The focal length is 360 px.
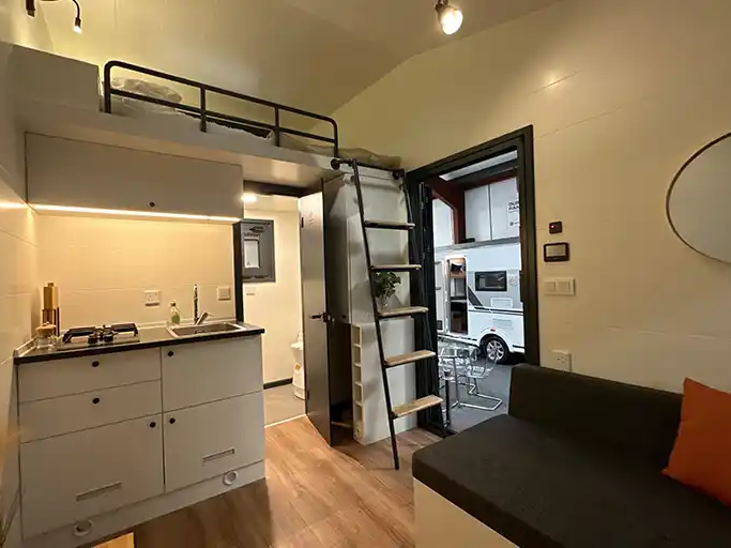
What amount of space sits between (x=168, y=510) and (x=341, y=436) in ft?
4.28

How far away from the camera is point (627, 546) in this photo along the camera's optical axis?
108cm

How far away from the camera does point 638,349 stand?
1778 mm

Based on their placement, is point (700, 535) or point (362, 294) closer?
point (700, 535)

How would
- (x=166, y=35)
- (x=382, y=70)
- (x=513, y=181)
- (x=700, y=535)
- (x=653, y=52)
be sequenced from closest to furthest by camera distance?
(x=700, y=535) → (x=653, y=52) → (x=166, y=35) → (x=382, y=70) → (x=513, y=181)

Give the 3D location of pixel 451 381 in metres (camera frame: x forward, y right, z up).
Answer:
(4.18, 0.98, -1.25)

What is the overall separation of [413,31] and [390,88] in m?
0.74

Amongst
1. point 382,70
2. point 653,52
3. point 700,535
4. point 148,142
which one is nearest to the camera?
point 700,535

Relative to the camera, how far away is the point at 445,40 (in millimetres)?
2570

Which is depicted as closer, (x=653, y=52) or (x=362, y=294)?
(x=653, y=52)

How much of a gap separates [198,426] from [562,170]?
2.54 meters

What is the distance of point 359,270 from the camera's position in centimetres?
275

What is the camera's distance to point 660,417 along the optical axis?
1561 millimetres

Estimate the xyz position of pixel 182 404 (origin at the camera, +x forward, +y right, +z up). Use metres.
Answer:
(1.99, -1.05, -0.74)

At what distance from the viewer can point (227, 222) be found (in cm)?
270

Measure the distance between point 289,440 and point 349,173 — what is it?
2.15 metres

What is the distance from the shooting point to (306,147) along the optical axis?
2.60 m

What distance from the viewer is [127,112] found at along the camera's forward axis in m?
1.89

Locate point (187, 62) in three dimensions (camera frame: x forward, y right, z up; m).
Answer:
(2.64, -1.35, 1.60)

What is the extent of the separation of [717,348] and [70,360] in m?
2.93

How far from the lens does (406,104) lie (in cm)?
301

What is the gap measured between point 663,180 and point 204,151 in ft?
7.97

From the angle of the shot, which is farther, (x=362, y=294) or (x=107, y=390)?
(x=362, y=294)
